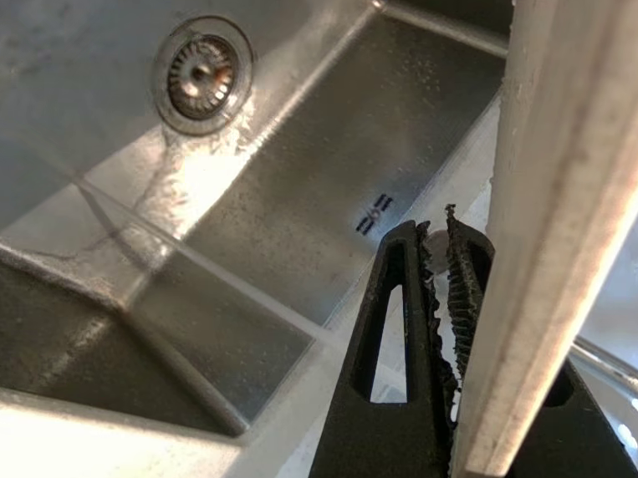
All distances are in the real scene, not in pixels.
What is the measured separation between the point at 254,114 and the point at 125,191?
0.160 m

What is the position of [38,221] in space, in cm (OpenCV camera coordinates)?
(-23.7, -1.5, 49.3)

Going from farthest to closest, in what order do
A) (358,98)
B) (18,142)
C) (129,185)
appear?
(358,98)
(129,185)
(18,142)

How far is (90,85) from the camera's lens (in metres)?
0.471

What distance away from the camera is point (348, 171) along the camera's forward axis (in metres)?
0.589

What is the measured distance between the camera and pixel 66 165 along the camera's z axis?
0.490 metres

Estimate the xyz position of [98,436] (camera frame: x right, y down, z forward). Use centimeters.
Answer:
(-13.2, 12.0, 33.9)

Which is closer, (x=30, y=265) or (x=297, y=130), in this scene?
(x=30, y=265)

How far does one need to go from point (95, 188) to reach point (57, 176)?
1.45 inches

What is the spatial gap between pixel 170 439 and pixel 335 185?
0.997 ft

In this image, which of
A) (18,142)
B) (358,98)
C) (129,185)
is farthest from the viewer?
(358,98)

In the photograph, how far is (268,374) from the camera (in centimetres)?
52.9

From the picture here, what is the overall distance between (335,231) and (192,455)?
0.832 ft

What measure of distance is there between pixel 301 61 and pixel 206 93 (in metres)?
0.125

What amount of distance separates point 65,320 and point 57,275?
4.4cm

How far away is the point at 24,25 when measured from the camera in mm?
418

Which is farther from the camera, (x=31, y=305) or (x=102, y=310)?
(x=102, y=310)

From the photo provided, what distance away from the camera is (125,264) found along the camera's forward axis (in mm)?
582

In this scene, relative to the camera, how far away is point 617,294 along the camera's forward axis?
53.5 centimetres

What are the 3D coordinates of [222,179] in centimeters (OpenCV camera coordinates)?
(-10.5, -6.6, 61.6)

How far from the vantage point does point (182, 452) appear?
0.415 meters

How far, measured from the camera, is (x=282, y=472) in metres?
0.568
